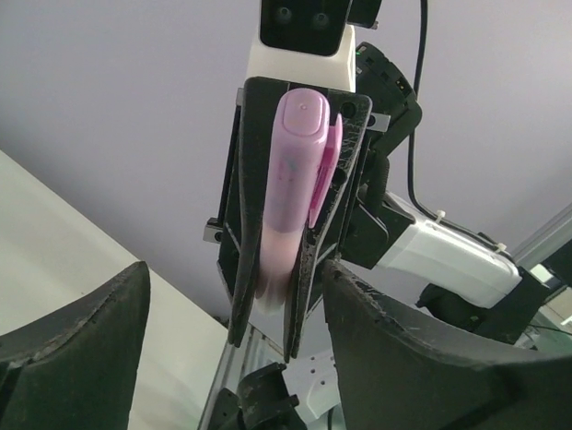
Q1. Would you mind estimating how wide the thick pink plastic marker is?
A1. Around 1.8 cm.

